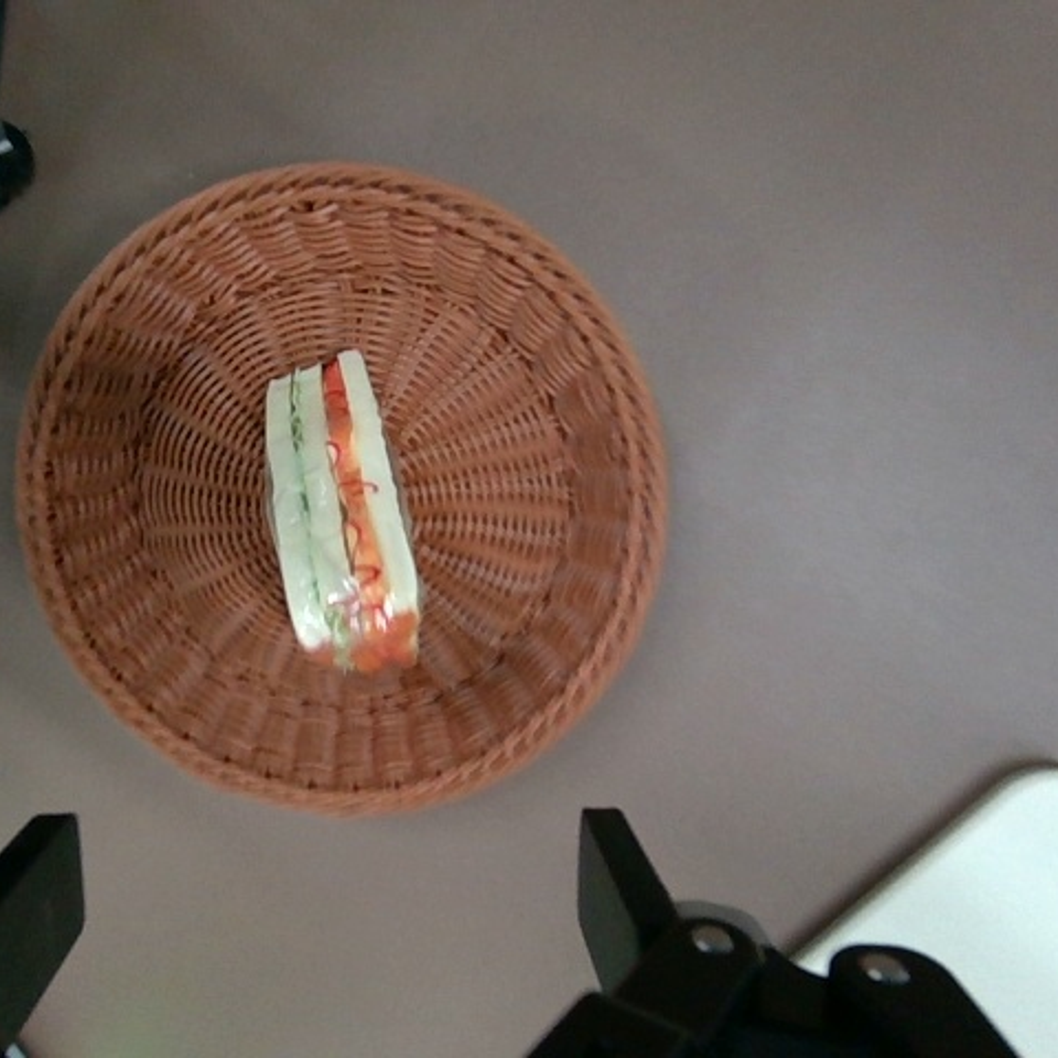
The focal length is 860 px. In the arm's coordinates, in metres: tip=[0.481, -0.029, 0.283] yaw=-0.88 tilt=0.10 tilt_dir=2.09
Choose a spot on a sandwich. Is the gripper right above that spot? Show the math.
Sandwich: at (342, 519)
Going straight down, the gripper lands at: (464, 568)
Error right in the picture ≈ -0.041 m
Error up in the picture ≈ 0.035 m
Picture right, in the arm's axes = (cos(yaw), sin(yaw)) = (cos(-0.88), sin(-0.88)) = (0.637, -0.771)
Picture up, in the arm's axes = (-sin(yaw), cos(yaw)) = (0.771, 0.637)
Move = error right × picture right + error up × picture up = -0.041 × (0.637, -0.771) + 0.035 × (0.771, 0.637) = (0.001, 0.054) m
Target = tip + move = (0.481, -0.029) + (0.001, 0.054) = (0.482, 0.025) m
Distance to move = √(0.001² + 0.054²) = 0.054 m
Lined up (within 0.02 m)? 0.054 ≥ 0.02, so no
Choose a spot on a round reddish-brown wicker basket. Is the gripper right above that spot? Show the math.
Round reddish-brown wicker basket: at (93, 331)
Going straight down, the gripper lands at: (464, 568)
Error right in the picture ≈ -0.158 m
Error up in the picture ≈ 0.112 m
Picture right, in the arm's axes = (cos(yaw), sin(yaw)) = (cos(-0.88), sin(-0.88)) = (0.637, -0.771)
Picture up, in the arm's axes = (-sin(yaw), cos(yaw)) = (0.771, 0.637)
Move = error right × picture right + error up × picture up = -0.158 × (0.637, -0.771) + 0.112 × (0.771, 0.637) = (-0.014, 0.193) m
Target = tip + move = (0.481, -0.029) + (-0.014, 0.193) = (0.467, 0.164) m
Distance to move = √((-0.014)² + 0.193²) = 0.194 m
Lined up (within 0.02 m)? 0.194 ≥ 0.02, so no
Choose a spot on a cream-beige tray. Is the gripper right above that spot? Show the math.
Cream-beige tray: at (1030, 871)
Going straight down, the gripper lands at: (464, 568)
Error right in the picture ≈ 0.287 m
Error up in the picture ≈ -0.161 m
Picture right, in the arm's axes = (cos(yaw), sin(yaw)) = (cos(-0.88), sin(-0.88)) = (0.637, -0.771)
Picture up, in the arm's axes = (-sin(yaw), cos(yaw)) = (0.771, 0.637)
Move = error right × picture right + error up × picture up = 0.287 × (0.637, -0.771) + (-0.161) × (0.771, 0.637) = (0.059, -0.324) m
Target = tip + move = (0.481, -0.029) + (0.059, -0.324) = (0.540, -0.353) m
Distance to move = √(0.059² + (-0.324)²) = 0.329 m
Lined up (within 0.02 m)? 0.329 ≥ 0.02, so no
